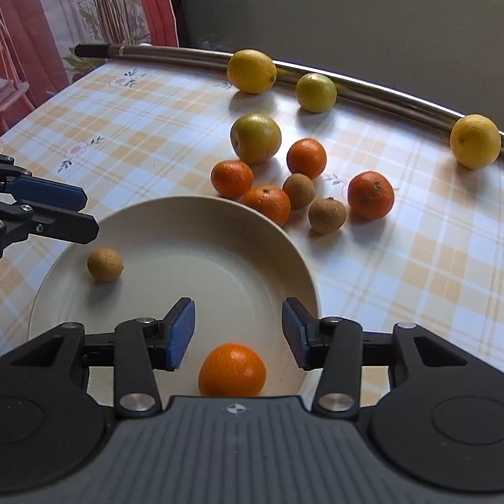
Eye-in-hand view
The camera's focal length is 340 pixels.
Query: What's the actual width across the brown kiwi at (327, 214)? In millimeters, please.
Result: I'd say 29 millimeters.
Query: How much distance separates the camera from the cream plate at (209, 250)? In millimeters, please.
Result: The camera is 254 millimeters from the cream plate at (209, 250).
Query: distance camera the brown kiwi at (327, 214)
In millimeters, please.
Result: About 244 millimeters.
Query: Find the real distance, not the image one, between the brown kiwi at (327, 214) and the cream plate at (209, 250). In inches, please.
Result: Straight line: 3.6 inches.
